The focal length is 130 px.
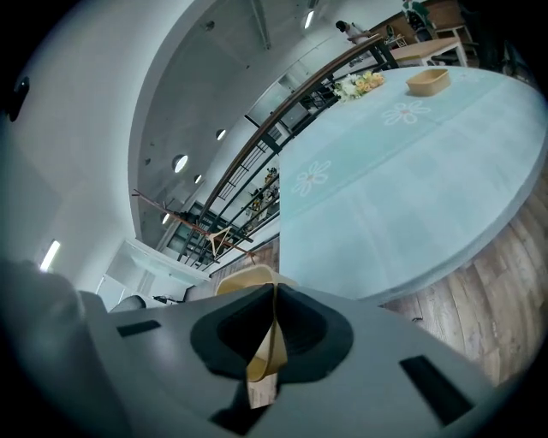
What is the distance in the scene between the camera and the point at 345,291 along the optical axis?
16.8cm

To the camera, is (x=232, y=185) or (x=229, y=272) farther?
(x=232, y=185)

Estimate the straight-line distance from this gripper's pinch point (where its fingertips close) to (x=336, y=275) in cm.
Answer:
14.3

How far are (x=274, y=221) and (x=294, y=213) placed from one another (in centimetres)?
142.6

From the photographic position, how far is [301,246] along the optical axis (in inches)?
11.32

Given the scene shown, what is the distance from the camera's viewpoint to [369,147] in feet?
0.885

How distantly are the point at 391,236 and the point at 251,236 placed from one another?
207.1cm

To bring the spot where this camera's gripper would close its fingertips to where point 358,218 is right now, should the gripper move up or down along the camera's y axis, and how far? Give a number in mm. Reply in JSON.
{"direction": "up", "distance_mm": 56}

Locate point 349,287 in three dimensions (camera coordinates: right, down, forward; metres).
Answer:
(0.111, 0.102, 0.167)

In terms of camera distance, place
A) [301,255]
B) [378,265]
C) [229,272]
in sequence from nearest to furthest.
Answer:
[378,265], [301,255], [229,272]

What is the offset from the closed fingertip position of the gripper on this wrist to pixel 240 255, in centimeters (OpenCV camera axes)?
(-61.2, 55.6, 204.5)

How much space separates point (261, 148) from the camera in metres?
6.414

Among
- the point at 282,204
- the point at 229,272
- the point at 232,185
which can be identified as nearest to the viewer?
the point at 282,204

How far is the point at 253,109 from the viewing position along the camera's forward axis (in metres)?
5.309

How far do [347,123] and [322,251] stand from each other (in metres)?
0.521

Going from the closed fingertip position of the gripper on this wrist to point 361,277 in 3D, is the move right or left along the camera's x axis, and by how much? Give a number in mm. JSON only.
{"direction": "right", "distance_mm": 134}

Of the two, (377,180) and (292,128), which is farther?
(292,128)

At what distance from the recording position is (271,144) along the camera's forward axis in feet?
3.292

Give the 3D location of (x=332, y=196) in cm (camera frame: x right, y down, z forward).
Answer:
(13.6, -5.7, 29.4)

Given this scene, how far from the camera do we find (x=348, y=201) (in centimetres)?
25.0

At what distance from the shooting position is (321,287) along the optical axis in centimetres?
20.0

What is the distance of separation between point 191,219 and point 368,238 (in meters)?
1.479

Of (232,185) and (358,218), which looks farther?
(232,185)

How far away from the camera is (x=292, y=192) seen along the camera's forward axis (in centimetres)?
45.4

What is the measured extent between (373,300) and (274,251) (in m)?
1.498

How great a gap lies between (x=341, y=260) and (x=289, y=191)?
1.076 ft

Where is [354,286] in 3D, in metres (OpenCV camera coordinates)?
(0.116, 0.098, 0.163)
